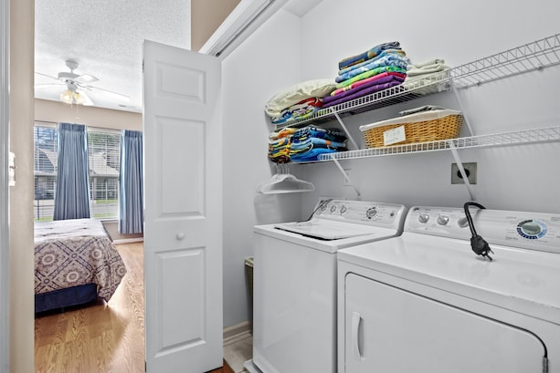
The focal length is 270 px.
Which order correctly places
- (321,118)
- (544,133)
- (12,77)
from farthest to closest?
(321,118)
(544,133)
(12,77)

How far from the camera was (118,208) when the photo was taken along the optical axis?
18.5 ft

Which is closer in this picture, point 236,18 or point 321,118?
point 236,18

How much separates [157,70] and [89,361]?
6.42 ft

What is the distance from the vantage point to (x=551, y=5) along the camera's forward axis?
3.74ft

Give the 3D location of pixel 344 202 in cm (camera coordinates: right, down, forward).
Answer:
(44, 10, 184)

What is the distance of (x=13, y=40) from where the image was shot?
3.03 feet

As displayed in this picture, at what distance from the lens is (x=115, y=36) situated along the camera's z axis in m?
2.85

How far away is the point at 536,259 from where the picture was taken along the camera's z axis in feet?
3.23

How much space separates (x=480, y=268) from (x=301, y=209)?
1591mm

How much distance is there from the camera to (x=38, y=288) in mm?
2387

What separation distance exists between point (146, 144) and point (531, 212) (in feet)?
6.21

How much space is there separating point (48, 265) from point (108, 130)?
3869 mm

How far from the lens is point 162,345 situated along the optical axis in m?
1.57

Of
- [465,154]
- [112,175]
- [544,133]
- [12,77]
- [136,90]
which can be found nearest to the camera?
[12,77]

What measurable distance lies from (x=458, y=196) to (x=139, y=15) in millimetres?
3021

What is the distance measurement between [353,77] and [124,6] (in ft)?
7.21

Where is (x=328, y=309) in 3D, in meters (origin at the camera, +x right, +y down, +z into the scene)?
(0.21, 0.53, 1.19)

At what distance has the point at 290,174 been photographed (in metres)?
2.27

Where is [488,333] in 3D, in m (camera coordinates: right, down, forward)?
(0.56, 0.39, 0.74)

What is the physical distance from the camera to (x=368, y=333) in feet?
3.37

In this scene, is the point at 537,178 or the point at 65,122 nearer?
the point at 537,178

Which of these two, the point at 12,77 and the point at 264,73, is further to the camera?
the point at 264,73
